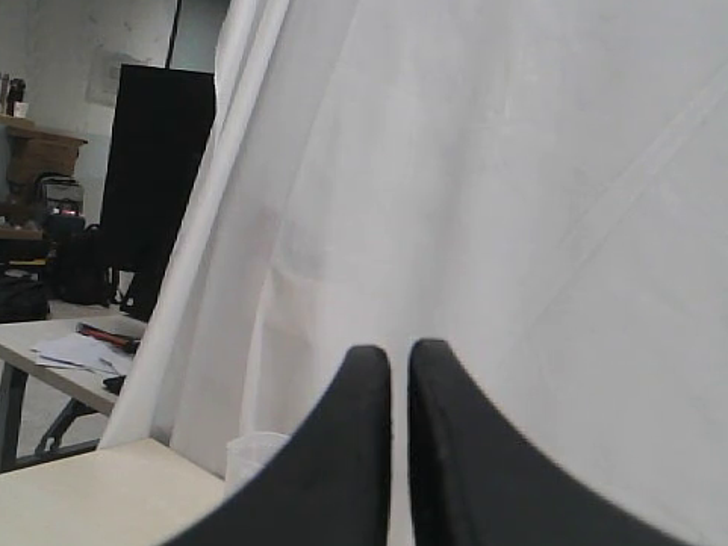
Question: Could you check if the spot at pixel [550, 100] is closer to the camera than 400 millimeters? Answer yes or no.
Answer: No

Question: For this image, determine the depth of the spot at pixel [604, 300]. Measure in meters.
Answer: 0.736 meters

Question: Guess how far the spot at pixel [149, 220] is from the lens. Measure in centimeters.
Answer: 154.2 centimeters

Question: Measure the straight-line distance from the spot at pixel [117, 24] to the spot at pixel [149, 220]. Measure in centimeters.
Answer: 361.7 centimeters

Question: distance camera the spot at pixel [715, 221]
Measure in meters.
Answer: 0.684 meters

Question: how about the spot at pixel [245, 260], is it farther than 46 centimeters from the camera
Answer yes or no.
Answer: Yes

